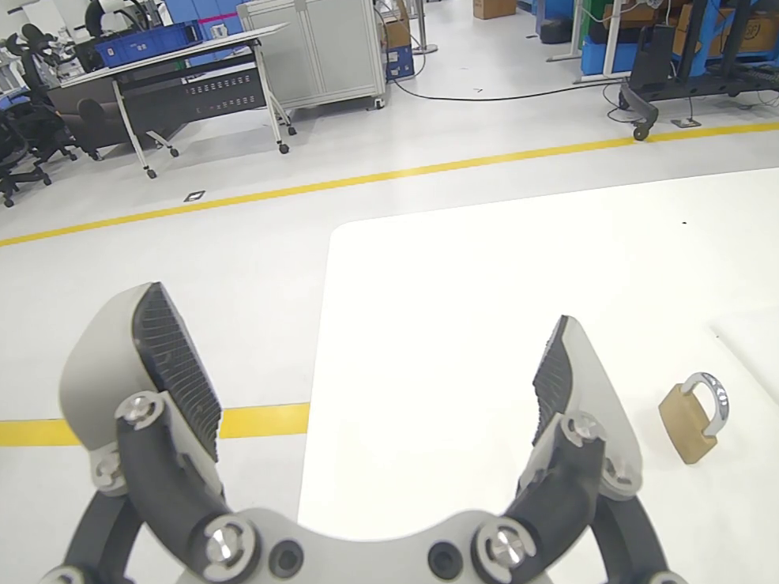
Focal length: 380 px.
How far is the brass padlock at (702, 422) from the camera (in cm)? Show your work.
Real size ≈ 4.2 cm
Edge pixels: (677, 384), (716, 443)
Size in pixels = √((716 − 677)² + (443 − 384)²) = 71 px
Distance from the camera = focal length × real size ÷ size in pixels = 380 × 4.2 ÷ 71 = 22.5 cm
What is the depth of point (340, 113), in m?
2.999
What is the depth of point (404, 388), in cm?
32.5
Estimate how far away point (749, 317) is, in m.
0.313
